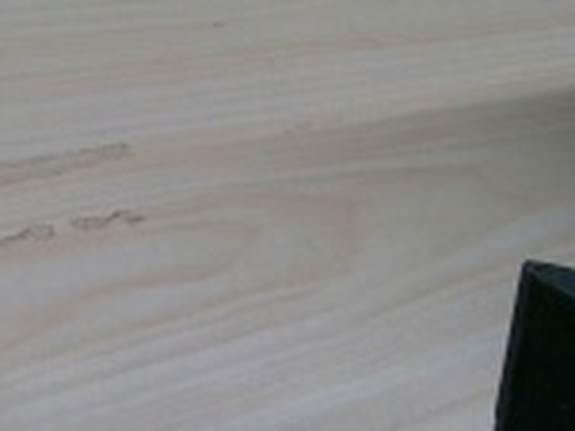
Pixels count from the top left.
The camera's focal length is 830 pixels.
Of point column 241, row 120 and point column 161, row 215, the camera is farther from point column 241, row 120.
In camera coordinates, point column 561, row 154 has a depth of 27.1 centimetres.
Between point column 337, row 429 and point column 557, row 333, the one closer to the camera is point column 557, row 333.
